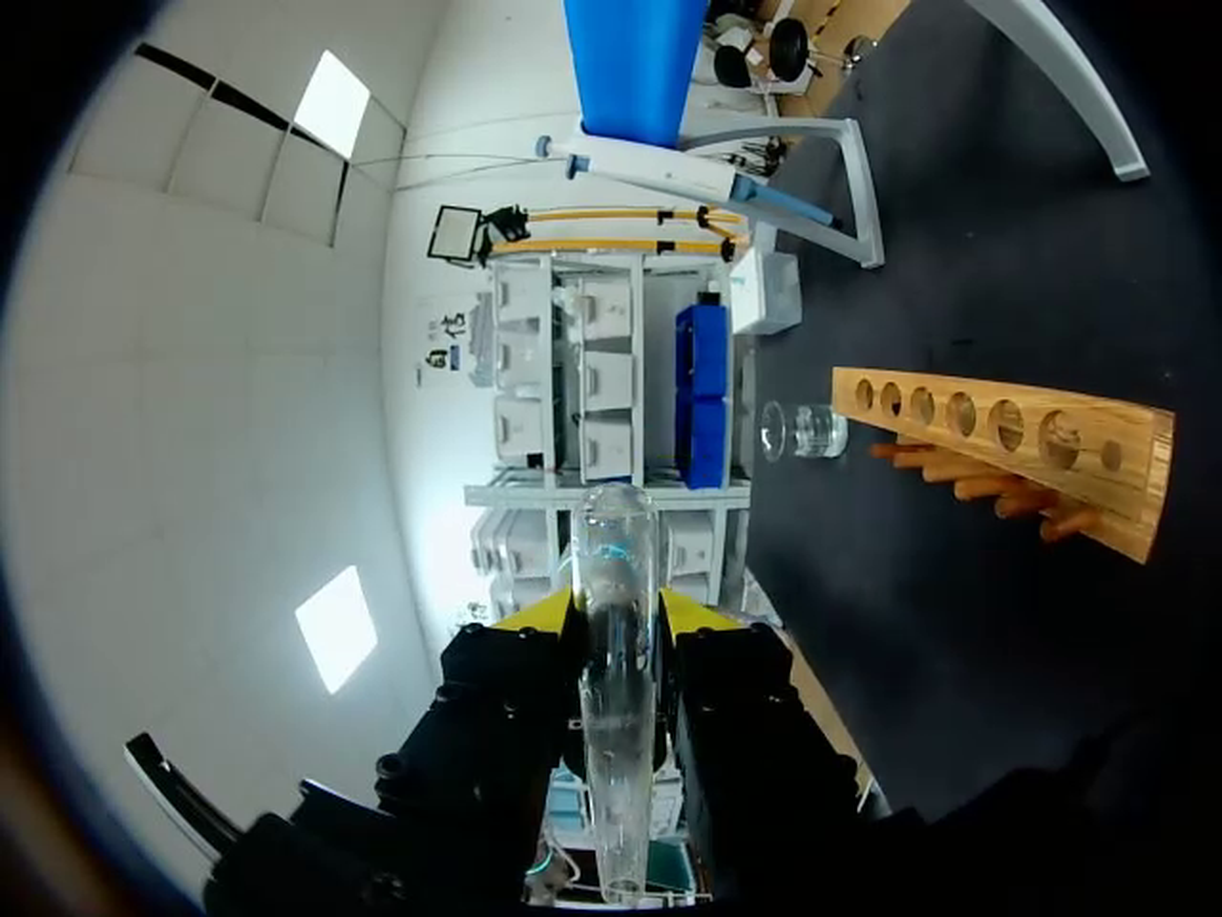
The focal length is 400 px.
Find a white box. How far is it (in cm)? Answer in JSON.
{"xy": [604, 371], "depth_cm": 174.2}
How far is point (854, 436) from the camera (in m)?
0.374
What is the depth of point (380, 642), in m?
2.205
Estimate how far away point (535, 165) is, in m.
2.088
